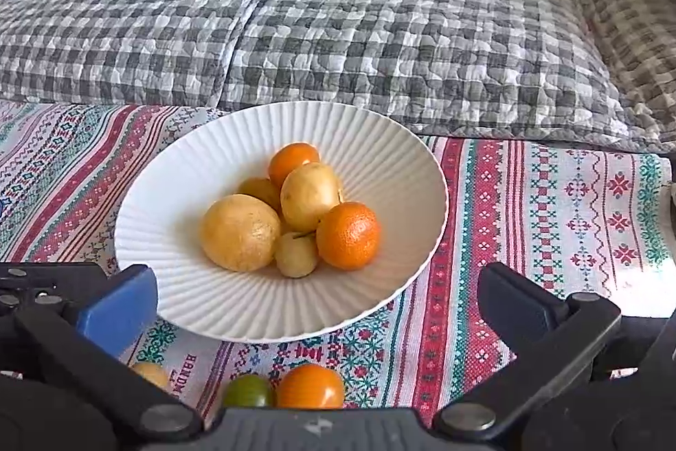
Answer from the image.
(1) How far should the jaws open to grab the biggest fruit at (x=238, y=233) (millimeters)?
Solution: 47 millimetres
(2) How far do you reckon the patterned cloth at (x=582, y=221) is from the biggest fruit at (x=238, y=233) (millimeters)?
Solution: 226 millimetres
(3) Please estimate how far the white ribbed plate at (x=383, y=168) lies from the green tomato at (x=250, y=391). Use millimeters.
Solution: 175 millimetres
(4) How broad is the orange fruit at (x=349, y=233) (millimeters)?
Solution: 36 millimetres
